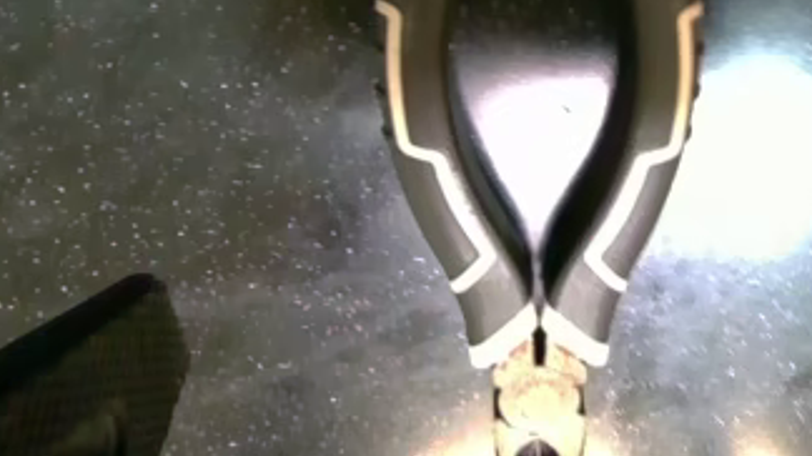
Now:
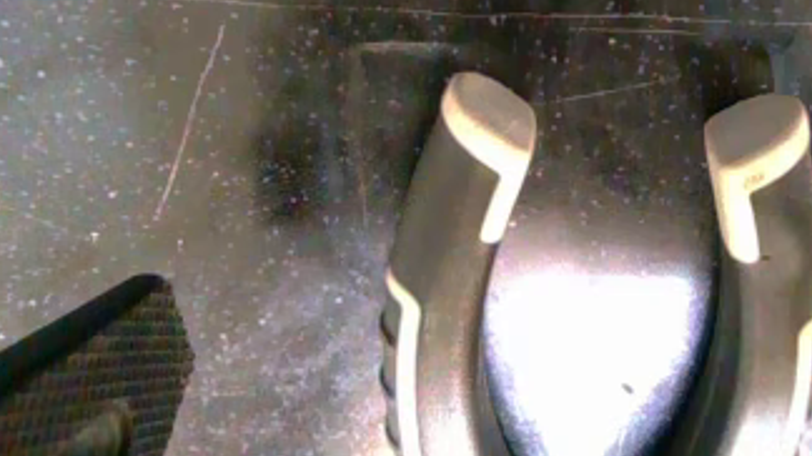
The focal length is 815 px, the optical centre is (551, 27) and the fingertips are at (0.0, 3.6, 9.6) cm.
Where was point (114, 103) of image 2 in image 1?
out of view
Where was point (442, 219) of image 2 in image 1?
out of view
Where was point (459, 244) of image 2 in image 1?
out of view
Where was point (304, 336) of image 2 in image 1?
[317, 80]
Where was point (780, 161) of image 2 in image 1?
out of view
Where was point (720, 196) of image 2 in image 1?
out of view
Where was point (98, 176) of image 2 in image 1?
out of view
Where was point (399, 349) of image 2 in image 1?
[388, 54]
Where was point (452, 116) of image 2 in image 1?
out of view
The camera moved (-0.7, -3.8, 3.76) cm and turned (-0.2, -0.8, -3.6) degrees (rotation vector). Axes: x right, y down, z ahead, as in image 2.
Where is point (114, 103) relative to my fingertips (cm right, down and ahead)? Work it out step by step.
Same point in image 1: out of view, so can't triangulate
Depth by eye ≈ 10.7 cm
Right of the camera = (x - centre x) * depth / focal length = (114 - 551) * 10.7 / 815 = -5.7 cm
Down from the camera = (y - centre y) * depth / focal length = (103 - 27) * 10.7 / 815 = 1.0 cm
Offset = (right, down, depth) - fingertips = (-5.7, 1.0, 10.7) - (0.0, 3.6, 9.6) = (-5.7, -2.6, 1.1) cm
Between the fingers? no
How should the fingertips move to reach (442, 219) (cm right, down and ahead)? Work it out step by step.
Same point in image 1: out of view, so can't triangulate
Depth by eye ≈ 9.5 cm
Right of the camera = (x - centre x) * depth / focal length = (442 - 551) * 9.5 / 815 = -1.3 cm
Down from the camera = (y - centre y) * depth / focal length = (219 - 27) * 9.5 / 815 = 2.2 cm
Offset = (right, down, depth) - fingertips = (-1.3, 2.2, 9.5) - (0.0, 3.6, 9.6) = (-1.3, -1.4, -0.1) cm
Between the fingers? maybe
